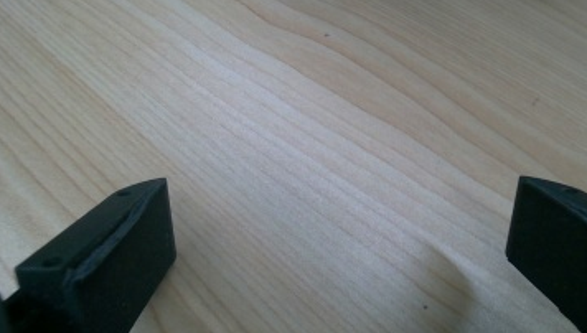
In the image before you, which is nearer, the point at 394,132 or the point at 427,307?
the point at 427,307

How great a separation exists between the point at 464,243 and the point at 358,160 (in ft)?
0.16

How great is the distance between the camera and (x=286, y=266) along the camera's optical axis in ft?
0.40

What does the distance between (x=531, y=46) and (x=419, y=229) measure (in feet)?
0.45

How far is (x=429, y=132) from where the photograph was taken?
0.15 meters

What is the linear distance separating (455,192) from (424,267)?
36 millimetres

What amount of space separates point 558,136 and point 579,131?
0.044 ft

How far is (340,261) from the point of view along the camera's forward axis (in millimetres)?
123

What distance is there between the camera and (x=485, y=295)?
0.398ft

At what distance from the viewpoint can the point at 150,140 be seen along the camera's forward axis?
13.8cm

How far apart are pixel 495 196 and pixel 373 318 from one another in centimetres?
7.2

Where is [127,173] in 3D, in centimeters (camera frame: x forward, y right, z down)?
(13.1, -6.0, 0.3)

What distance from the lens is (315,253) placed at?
0.405 feet

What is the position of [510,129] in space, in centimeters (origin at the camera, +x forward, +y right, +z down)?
(16.0, 10.0, -1.7)

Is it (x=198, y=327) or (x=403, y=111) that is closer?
(x=198, y=327)

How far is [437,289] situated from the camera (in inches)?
4.77

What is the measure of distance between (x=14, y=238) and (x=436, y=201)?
146 mm

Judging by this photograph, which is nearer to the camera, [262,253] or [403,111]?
[262,253]

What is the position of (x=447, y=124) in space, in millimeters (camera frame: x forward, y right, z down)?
(158, 69, -19)

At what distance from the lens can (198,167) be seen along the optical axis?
0.442 ft

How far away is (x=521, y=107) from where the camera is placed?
0.549ft
